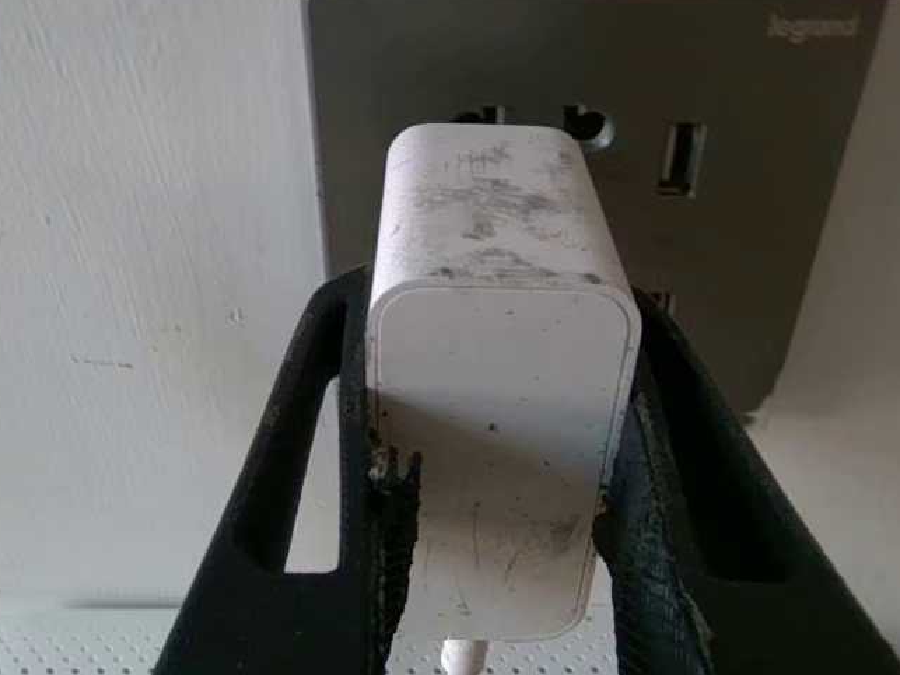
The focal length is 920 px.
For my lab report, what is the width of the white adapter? Approx. 29 millimeters.
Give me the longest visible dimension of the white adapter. Approx. 70 millimeters.
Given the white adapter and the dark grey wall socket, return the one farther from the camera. The dark grey wall socket.
